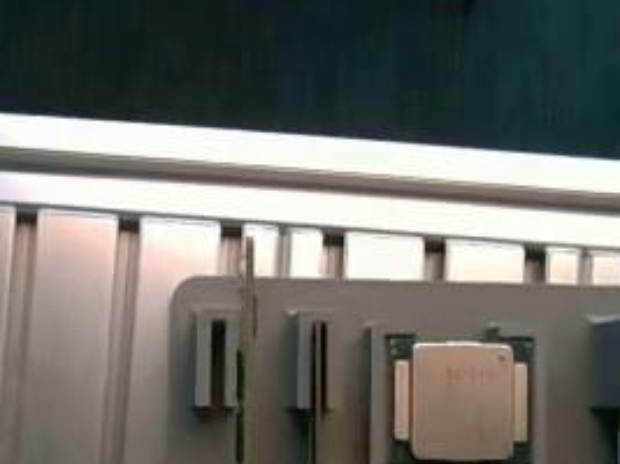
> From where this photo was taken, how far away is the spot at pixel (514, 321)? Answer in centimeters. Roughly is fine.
36 cm
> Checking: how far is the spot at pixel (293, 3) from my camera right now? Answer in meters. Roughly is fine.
1.29 m
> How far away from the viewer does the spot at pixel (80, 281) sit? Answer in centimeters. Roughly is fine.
35 cm
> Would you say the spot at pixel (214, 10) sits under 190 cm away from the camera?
Yep
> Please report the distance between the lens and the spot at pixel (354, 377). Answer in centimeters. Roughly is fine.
34 cm
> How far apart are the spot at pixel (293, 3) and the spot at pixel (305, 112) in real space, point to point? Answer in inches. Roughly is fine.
6 in
